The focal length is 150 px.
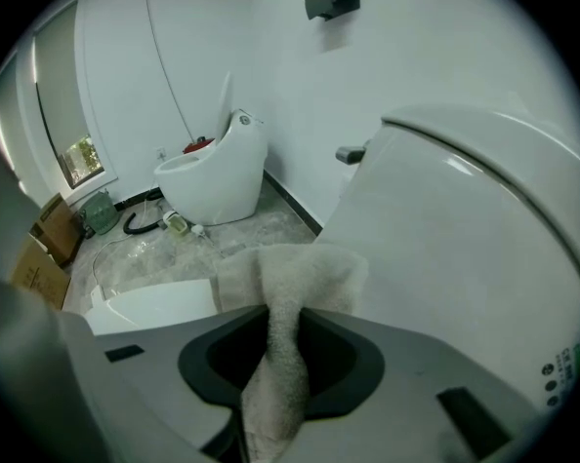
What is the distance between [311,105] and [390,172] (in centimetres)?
67.5

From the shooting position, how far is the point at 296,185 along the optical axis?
930 mm

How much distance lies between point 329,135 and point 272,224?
601mm

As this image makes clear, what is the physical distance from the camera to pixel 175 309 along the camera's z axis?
12.6 cm

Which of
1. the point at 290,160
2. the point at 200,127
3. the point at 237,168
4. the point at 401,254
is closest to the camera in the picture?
the point at 401,254

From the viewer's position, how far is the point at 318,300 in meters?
0.11

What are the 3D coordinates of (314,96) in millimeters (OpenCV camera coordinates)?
(117, -588, 506)

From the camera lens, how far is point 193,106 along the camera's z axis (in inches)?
35.31

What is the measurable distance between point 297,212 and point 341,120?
0.63 m

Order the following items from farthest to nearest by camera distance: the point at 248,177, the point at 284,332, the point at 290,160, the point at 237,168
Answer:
the point at 290,160 → the point at 248,177 → the point at 237,168 → the point at 284,332

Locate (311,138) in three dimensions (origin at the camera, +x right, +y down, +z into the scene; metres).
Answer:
(0.110, -0.448, 0.641)

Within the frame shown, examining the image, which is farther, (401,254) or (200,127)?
(200,127)

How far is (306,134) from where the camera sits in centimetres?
66.2

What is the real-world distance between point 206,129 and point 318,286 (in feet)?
5.25

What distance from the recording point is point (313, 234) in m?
0.89

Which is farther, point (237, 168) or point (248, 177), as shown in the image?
point (248, 177)

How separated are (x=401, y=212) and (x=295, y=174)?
2.812ft

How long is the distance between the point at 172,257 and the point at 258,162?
72.9 cm

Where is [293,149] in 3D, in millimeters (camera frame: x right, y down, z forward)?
(24, -491, 814)

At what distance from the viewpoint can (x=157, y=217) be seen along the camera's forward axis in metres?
0.95

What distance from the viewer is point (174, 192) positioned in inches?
25.74

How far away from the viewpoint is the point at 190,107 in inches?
35.09

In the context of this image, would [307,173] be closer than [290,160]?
Yes
